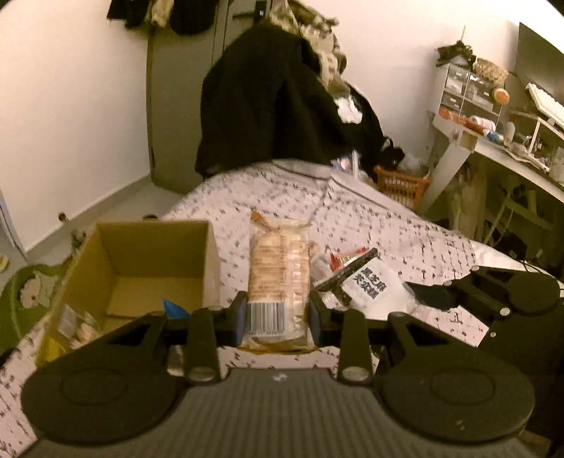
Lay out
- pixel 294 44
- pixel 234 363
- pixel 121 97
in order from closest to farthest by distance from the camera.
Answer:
pixel 234 363 < pixel 294 44 < pixel 121 97

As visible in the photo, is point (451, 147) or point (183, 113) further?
point (183, 113)

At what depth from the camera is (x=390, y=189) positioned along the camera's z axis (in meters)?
0.59

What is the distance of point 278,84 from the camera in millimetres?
474

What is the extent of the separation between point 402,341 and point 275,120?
54.0cm

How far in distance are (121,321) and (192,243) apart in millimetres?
136

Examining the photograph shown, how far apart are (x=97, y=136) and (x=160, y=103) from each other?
39.4 centimetres

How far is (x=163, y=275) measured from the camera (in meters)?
0.33

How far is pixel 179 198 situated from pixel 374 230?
4.002 ft

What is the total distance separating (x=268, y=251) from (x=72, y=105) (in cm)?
129.3

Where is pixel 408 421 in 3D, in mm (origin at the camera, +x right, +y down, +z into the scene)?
(27, 39, 40)

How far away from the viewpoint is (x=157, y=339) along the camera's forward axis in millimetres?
73

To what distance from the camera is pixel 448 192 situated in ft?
2.52

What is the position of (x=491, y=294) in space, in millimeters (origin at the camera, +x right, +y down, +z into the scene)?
(150, 42, 137)

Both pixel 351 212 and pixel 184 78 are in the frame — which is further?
pixel 184 78

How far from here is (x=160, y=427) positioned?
1.51 inches

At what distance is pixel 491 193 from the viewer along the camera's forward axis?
69.7 centimetres

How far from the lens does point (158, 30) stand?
37.98 inches

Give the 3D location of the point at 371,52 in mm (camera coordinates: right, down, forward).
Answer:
(340, -669, 746)

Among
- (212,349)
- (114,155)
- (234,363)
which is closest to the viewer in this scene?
(212,349)

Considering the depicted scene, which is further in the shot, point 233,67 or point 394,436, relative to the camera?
point 233,67

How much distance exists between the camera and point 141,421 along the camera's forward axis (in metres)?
0.04

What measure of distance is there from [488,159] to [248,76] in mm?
800
